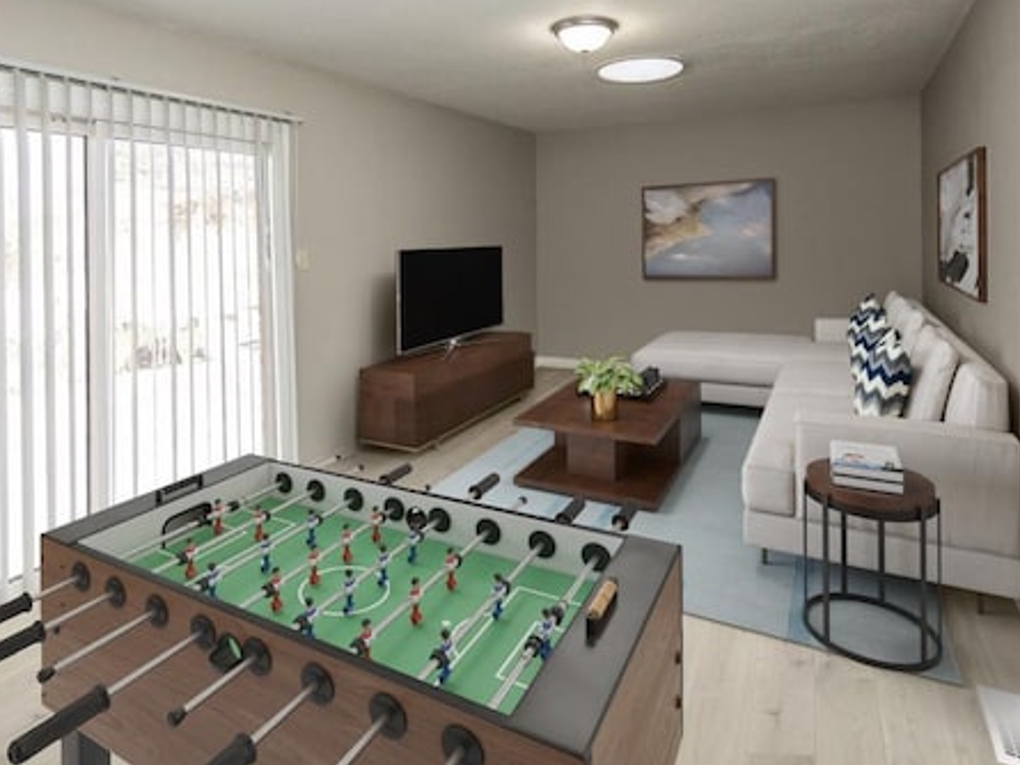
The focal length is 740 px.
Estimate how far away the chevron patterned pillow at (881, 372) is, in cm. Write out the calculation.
Edge pixels: (884, 328), (884, 417)
Actual span ≈ 37.0 cm
Span in the image = 417 − 328 = 89 px
Depth = focal length × actual span / span in the image = 740 × 37.0 / 89 = 307.6 cm
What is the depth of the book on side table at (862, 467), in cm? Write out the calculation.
Edge pixels: (829, 462), (904, 471)
Actual span ≈ 23.7 cm
Span in the image = √((904 − 829)² + (471 − 462)²) = 76 px
Depth = focal length × actual span / span in the image = 740 × 23.7 / 76 = 230.8 cm
